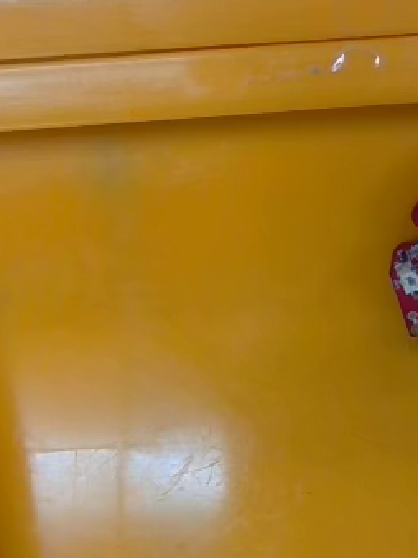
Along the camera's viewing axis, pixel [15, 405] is 26.3 cm out.
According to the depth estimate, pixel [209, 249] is 23.7 cm from the camera.
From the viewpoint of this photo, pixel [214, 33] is 14.9 cm away.
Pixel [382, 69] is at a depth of 15.1 cm.
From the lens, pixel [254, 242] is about 23.6 cm away.
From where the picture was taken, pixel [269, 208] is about 23.1 cm away.
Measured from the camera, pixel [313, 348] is 25.1 cm away.
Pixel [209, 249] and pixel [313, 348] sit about 5.7 cm from each other.
